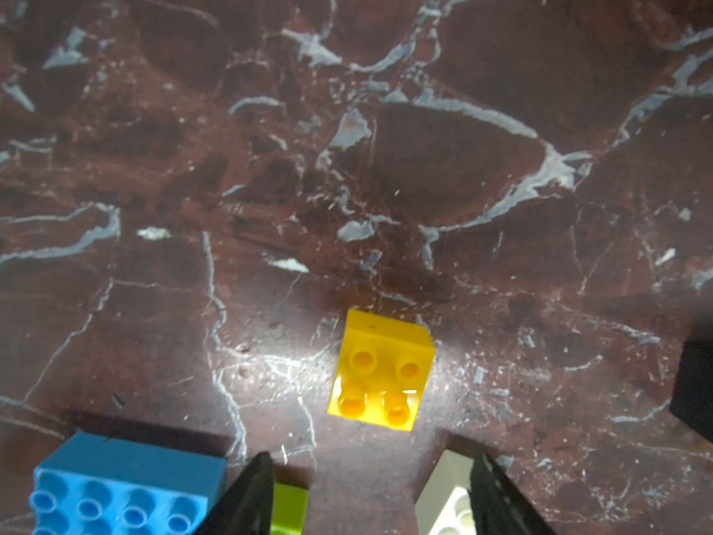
### Is a leftward move in the image the correct choice for getting from the small blue brick at (127, 497) to the lime green brick at (290, 499)?
No

### In image coordinates where x increases rightward, what sign, positive or negative, does the horizontal displacement from the lime green brick at (290, 499) to the small blue brick at (127, 497) have?
Negative

### If a horizontal line swept down the image from its top edge, which would it touch first, the orange-yellow brick at (386, 349) or the lime green brick at (290, 499)?
The orange-yellow brick

